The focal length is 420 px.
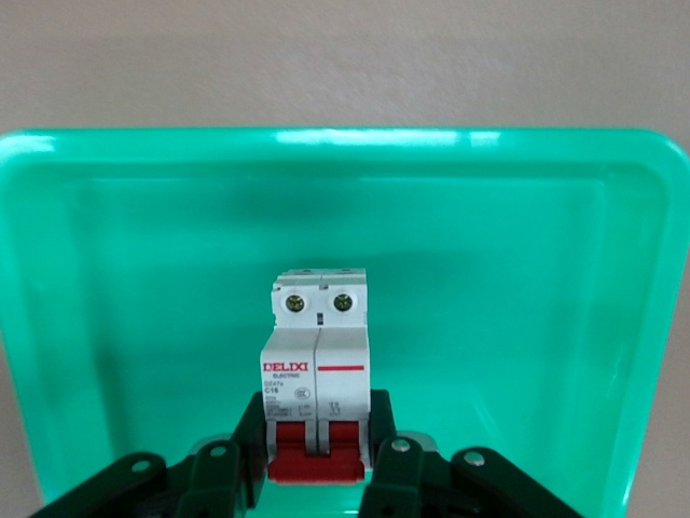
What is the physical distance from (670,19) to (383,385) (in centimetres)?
23.4

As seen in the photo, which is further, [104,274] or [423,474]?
[104,274]

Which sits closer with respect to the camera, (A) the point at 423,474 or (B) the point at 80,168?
(A) the point at 423,474

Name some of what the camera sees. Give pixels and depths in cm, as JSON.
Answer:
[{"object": "green tray", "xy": [345, 141], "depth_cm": 18.2}, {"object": "circuit breaker", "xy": [319, 345], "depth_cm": 14.4}]

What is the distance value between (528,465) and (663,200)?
18.0 centimetres

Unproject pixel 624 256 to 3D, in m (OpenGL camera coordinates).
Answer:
(0.141, 0.002, -0.210)

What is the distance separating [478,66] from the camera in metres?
0.20

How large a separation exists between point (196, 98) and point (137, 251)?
3.40 inches

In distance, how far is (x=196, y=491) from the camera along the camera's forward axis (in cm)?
9.4

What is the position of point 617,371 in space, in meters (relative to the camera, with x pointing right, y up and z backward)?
(0.144, -0.059, -0.221)

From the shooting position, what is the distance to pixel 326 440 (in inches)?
5.53

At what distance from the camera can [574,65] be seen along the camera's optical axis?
0.20 m

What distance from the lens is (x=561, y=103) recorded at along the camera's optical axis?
205 mm

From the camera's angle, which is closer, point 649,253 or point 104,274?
point 649,253

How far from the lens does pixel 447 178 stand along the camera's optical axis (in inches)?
8.40

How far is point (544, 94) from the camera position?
0.20 meters

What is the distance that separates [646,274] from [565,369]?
75mm

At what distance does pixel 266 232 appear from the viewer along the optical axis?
8.67 inches
